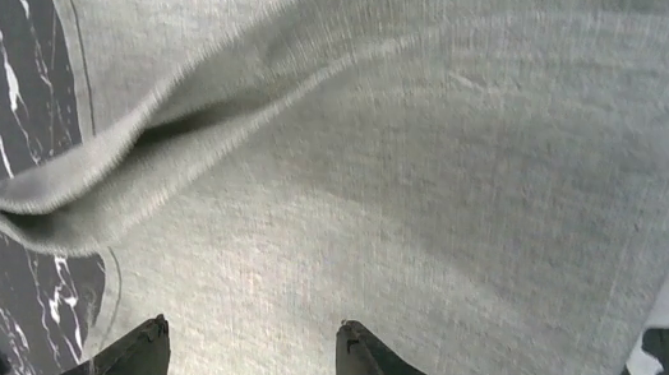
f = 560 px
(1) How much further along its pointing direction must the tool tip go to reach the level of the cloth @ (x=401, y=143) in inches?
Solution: The forward distance from the fingertips along the approach axis to the cloth @ (x=401, y=143) is 2.2 inches.
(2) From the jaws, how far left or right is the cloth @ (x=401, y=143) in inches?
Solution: With respect to the gripper tips, the lateral displacement of the cloth @ (x=401, y=143) is 1.9 inches right.
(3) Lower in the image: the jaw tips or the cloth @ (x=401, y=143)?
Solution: In the image, the jaw tips appear lower than the cloth @ (x=401, y=143).
